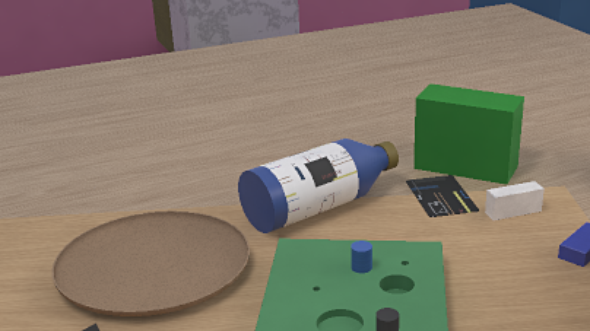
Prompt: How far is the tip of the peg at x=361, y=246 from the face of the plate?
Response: 21 mm

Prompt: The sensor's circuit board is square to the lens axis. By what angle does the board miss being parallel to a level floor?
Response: 65 deg

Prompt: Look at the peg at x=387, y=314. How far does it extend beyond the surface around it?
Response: 37 mm

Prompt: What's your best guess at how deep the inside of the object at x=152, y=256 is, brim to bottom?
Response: 12 mm

